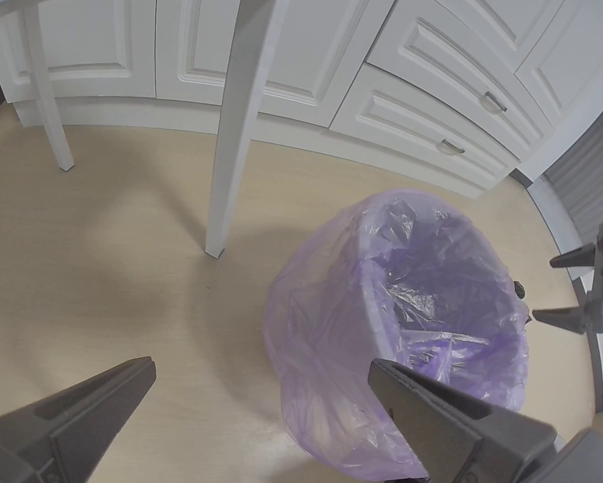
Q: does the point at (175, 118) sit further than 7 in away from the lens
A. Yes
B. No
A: A. Yes
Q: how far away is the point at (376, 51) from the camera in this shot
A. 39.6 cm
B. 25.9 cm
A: A. 39.6 cm
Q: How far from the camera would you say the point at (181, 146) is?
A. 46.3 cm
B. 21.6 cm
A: A. 46.3 cm
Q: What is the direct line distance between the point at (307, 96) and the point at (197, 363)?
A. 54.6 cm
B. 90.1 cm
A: A. 54.6 cm
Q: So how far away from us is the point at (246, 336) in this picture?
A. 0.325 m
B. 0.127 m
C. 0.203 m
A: A. 0.325 m
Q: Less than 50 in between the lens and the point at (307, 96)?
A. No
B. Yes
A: B. Yes
